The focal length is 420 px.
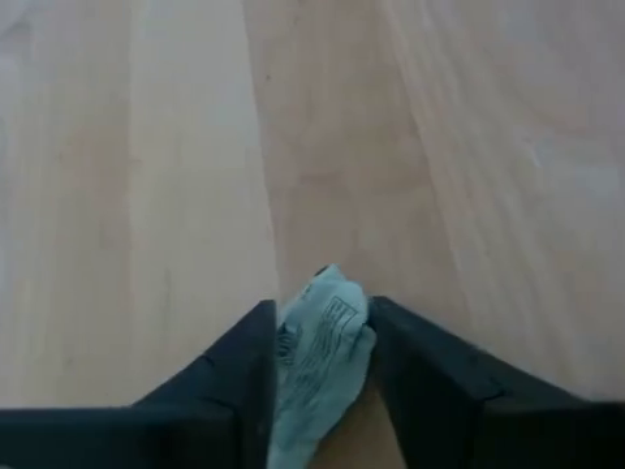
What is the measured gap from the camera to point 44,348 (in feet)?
0.316

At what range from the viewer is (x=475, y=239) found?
9.2 cm

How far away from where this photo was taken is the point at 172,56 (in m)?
0.112

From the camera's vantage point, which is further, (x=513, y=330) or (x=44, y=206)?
(x=44, y=206)

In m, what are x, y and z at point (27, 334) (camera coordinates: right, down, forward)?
(-0.070, 0.024, 0.098)

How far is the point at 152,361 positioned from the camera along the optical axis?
0.304ft

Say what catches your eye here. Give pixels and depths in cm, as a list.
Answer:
- crumpled packet (320, 325): 9.2 cm

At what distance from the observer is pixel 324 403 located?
0.090 m

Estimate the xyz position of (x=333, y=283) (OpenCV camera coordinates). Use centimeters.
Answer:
(0.4, 1.1, 9.2)

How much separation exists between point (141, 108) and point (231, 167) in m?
0.032

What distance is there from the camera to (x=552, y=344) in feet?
0.273

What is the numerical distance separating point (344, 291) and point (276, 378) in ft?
0.076

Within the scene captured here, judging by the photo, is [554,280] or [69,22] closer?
[554,280]

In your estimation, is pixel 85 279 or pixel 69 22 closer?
pixel 85 279

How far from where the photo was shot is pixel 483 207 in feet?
0.305

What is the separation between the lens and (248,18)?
0.367 ft

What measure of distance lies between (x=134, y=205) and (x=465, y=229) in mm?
78

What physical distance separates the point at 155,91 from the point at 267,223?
0.049 metres
